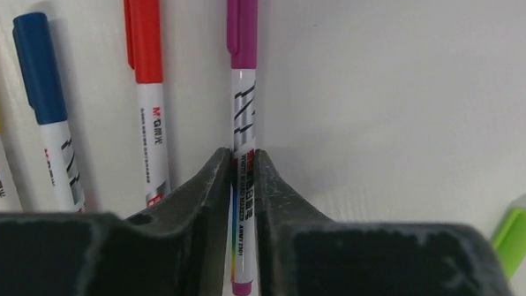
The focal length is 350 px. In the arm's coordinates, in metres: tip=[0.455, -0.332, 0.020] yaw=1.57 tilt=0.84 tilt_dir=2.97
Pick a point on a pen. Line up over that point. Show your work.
Pen: pixel (32, 34)
Going straight down, the gripper lands at: (258, 156)
Error right in the image ≈ -0.088 m
Error up in the image ≈ 0.051 m
Image right, in the arm's axes = (cos(yaw), sin(yaw)) = (cos(1.57), sin(1.57)) = (0.001, 1.000)
Image up, in the arm's axes = (-sin(yaw), cos(yaw)) = (-1.000, 0.001)
Move = error right × image right + error up × image up = -0.088 × (0.001, 1.000) + 0.051 × (-1.000, 0.001) = (-0.051, -0.088) m
New position = tip + move = (0.455, -0.332) + (-0.051, -0.088) = (0.404, -0.420) m
Length of the move = √((-0.051)² + (-0.088)²) = 0.102 m
Lined up to begin with (within 0.02 m)? 0.102 ≥ 0.02, so no
